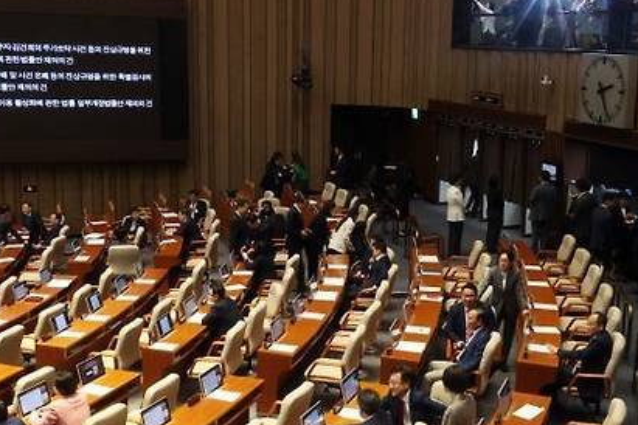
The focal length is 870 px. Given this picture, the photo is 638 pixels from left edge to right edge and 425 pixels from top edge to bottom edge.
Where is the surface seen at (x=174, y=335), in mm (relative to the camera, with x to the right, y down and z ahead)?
(-1563, 1341, 9506)

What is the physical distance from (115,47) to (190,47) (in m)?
1.67

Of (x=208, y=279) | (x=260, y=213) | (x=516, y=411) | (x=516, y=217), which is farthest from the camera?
(x=516, y=217)

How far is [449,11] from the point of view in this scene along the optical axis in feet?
59.2

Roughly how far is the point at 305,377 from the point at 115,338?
2488mm

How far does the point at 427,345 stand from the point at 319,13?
11.8 metres

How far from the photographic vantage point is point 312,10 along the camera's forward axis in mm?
19279

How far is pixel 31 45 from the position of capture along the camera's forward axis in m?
16.9

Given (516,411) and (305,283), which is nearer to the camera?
(516,411)

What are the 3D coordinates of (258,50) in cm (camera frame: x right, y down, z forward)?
(-131, -353, 1912)

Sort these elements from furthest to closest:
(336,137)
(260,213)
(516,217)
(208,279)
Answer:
(336,137) → (516,217) → (260,213) → (208,279)

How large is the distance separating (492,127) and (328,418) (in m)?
10.4

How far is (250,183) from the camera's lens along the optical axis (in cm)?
1875

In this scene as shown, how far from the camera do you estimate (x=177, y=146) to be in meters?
18.3

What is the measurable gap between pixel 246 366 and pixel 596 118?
696 centimetres

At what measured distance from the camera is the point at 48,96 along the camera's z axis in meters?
17.1

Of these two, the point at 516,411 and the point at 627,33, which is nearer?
the point at 516,411

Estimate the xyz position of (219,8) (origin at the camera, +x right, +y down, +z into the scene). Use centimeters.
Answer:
(-210, -433, 1868)

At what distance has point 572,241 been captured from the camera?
12.7 meters

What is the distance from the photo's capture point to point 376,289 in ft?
36.8

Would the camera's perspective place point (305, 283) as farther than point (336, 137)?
No

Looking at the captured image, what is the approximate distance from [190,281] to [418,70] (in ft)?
31.5

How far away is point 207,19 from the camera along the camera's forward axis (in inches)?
732
